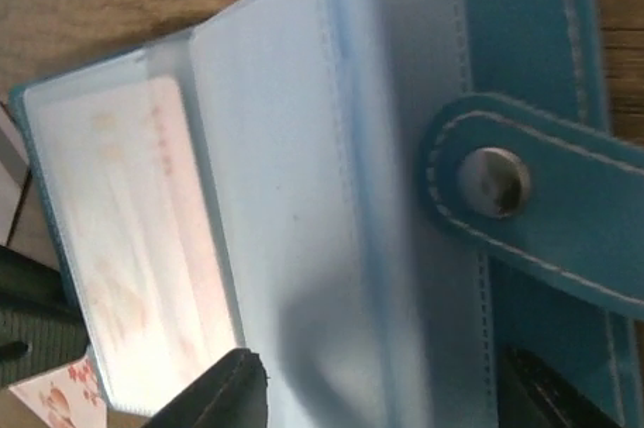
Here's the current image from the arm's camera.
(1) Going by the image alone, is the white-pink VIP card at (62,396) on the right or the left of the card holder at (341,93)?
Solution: left
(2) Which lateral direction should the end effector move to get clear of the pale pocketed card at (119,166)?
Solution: right
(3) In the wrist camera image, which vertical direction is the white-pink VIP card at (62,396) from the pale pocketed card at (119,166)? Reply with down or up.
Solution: down
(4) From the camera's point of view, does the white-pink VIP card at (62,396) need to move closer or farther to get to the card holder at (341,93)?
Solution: closer
